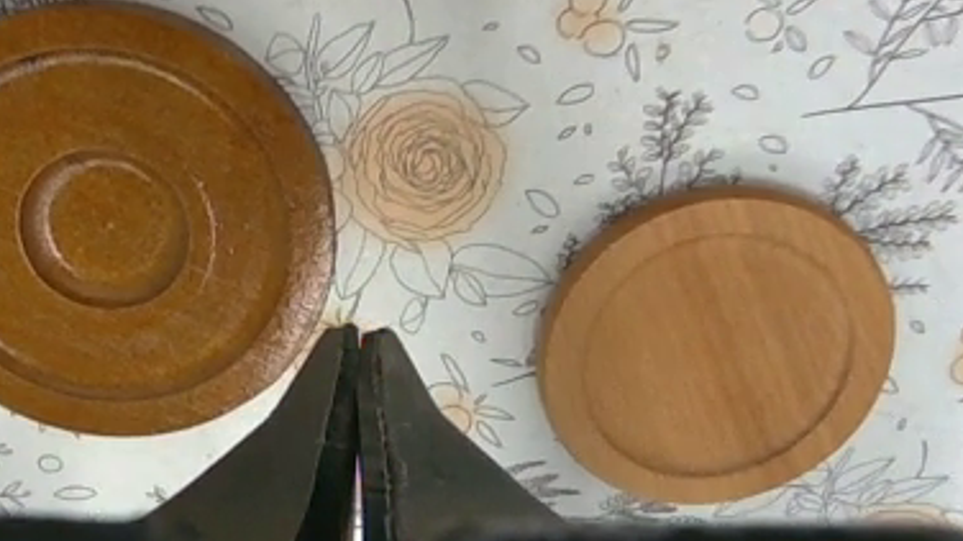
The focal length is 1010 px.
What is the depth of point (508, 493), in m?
0.086
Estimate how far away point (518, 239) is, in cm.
24.9
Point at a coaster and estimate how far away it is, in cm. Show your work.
Pixel: (718, 342)
Edges: (541, 344), (892, 344)
Size in the image = 892 - 541 = 351 px
Real size ~ 8.9 cm
Depth = focal length * real size / size in the image = 1010 * 8.9 / 351 = 25.6 cm
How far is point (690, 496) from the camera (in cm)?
26.9
